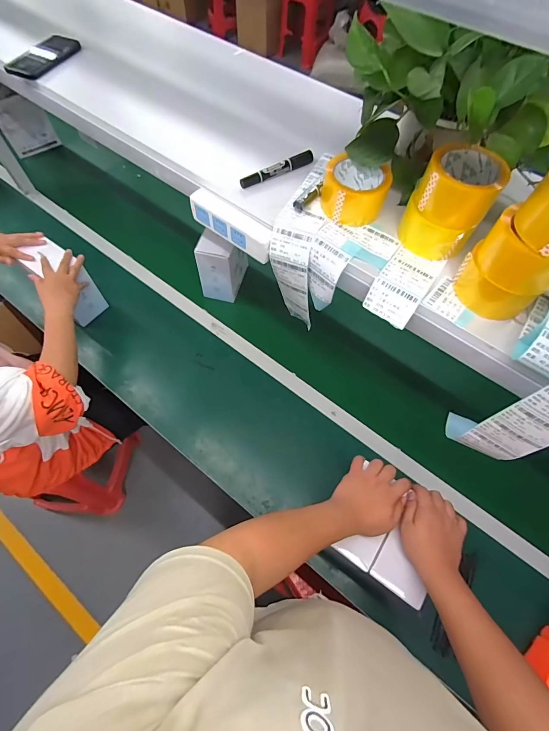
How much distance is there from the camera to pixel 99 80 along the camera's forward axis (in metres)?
0.73

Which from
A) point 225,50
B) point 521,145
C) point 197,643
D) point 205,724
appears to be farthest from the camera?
point 225,50

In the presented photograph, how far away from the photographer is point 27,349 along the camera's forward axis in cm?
125.6

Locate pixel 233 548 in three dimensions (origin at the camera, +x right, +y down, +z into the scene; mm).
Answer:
(-46, 205, 383)

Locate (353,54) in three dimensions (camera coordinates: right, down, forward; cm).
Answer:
(10.5, -41.6, 45.8)

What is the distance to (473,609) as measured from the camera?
0.48 m

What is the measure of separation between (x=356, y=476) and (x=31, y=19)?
1408 millimetres

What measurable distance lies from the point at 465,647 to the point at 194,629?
42.3 centimetres

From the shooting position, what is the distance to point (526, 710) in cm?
38.0

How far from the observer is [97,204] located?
156.2 centimetres

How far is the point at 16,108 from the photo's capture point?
1271 mm

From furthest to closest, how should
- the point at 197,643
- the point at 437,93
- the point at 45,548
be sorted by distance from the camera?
the point at 45,548 > the point at 437,93 > the point at 197,643

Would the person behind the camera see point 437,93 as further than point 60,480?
No

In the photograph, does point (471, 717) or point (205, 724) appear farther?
point (471, 717)

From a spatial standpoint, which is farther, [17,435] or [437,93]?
[17,435]

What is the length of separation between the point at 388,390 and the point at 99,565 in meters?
1.35

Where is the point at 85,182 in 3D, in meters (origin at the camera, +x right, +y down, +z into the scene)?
(-0.837, -0.810, 1.515)

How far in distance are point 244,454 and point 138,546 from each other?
970 millimetres

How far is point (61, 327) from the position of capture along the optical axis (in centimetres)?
79.8

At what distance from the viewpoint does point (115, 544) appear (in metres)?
1.44

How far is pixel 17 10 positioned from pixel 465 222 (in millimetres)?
1268

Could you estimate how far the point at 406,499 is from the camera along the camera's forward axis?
0.61m

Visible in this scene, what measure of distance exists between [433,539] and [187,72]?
3.856ft
